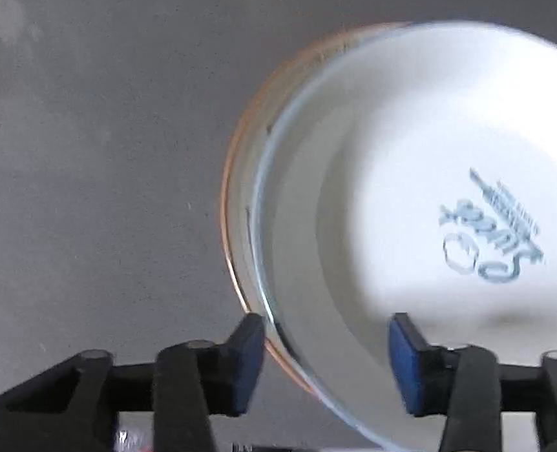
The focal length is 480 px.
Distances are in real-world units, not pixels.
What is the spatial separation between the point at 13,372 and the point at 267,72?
0.685ft

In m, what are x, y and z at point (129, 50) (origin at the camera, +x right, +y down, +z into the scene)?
(-0.089, -0.101, 0.261)

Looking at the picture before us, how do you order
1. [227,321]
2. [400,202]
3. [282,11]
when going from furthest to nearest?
[282,11] → [227,321] → [400,202]

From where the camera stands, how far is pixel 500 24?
0.934 ft

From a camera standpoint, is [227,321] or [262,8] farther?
[262,8]

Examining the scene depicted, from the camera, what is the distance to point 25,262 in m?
0.222

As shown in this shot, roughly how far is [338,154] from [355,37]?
7.6 cm

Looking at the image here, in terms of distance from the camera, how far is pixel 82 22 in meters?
0.268

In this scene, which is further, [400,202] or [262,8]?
[262,8]

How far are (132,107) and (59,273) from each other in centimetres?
9.6

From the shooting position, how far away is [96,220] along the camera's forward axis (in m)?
0.230

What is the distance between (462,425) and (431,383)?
0.027 m

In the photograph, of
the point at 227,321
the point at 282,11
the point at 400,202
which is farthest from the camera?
the point at 282,11

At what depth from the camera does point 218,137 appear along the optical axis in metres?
0.247

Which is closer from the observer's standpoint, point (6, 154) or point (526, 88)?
point (526, 88)

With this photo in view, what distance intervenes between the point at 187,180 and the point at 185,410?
0.174m

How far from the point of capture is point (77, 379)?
90 mm

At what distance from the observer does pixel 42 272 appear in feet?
0.725

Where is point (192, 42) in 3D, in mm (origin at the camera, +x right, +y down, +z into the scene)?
(-52, -106, 265)

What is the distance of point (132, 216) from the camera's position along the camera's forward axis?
232 millimetres

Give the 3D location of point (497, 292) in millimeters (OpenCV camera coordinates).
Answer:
(87, 27, 178)

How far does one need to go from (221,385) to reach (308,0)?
0.254 m

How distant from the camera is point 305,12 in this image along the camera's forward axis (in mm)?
276
